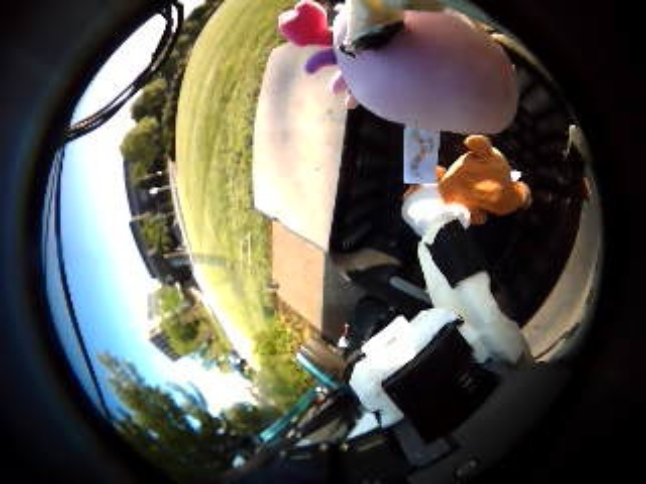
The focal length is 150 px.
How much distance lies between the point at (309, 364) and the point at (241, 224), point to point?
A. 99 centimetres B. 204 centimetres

B

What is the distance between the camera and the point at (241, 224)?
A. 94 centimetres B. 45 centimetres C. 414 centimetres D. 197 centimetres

D

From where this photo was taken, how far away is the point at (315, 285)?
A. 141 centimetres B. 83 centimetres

A

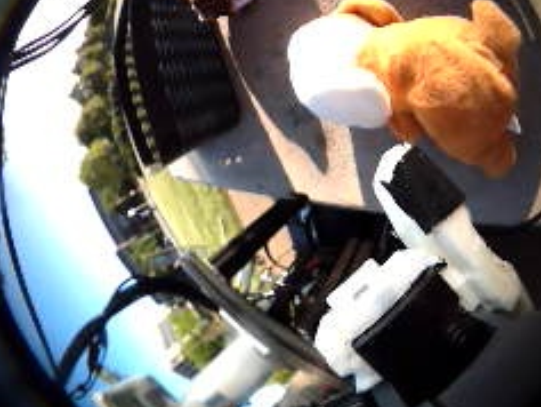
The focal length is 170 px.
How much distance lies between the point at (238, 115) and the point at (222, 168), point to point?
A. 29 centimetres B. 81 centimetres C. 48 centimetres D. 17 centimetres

D

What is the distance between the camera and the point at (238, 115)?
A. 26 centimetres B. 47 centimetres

A

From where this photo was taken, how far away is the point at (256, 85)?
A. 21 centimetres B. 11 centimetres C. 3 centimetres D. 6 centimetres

A

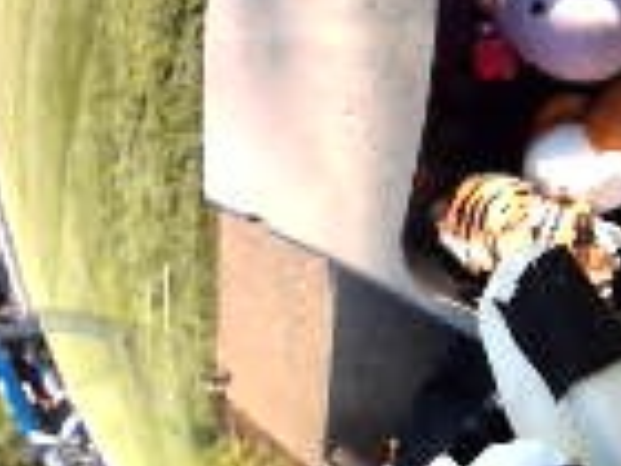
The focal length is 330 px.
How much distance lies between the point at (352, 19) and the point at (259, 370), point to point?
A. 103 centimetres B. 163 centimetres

B

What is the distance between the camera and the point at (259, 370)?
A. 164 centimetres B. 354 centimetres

A

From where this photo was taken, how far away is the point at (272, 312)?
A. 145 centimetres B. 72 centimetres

A

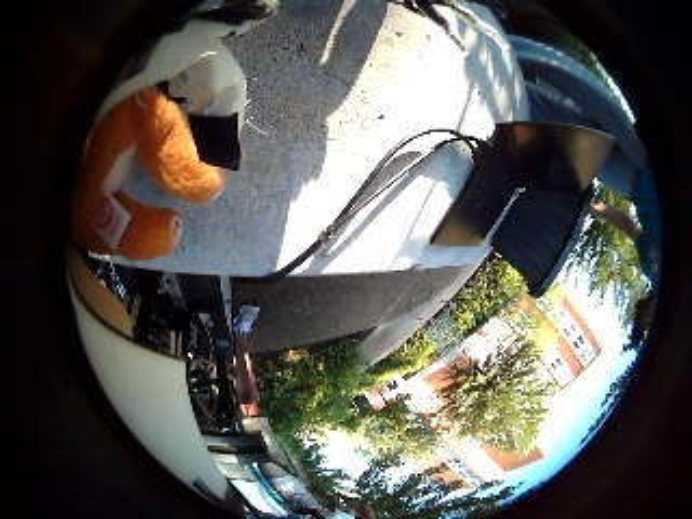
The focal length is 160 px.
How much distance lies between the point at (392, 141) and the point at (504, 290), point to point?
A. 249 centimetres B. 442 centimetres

B

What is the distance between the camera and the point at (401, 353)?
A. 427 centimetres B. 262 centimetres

A

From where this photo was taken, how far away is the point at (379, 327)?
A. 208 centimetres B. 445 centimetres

A

